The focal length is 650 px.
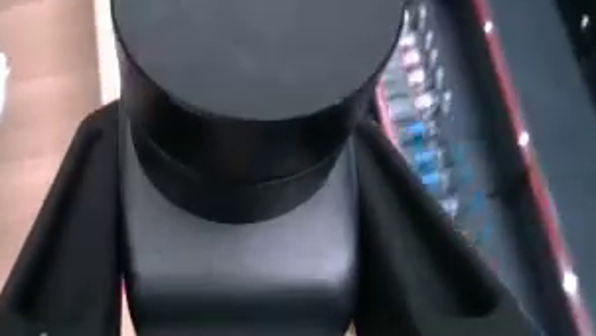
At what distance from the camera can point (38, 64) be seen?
27.19 inches

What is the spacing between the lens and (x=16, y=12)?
2.344ft

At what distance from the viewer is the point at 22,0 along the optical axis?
71.9 centimetres

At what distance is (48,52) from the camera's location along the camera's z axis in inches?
27.41

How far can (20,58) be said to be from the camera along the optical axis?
2.281 ft
